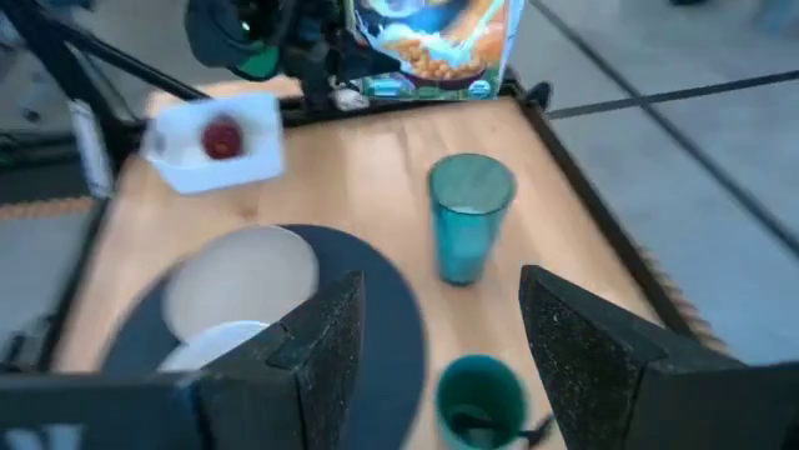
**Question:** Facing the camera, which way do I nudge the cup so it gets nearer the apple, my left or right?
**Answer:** right

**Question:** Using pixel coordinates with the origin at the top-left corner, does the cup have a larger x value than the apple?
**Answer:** yes

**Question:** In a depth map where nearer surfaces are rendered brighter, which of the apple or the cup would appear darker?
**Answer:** the apple

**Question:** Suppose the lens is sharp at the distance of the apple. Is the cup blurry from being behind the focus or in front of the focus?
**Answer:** in front of the focus

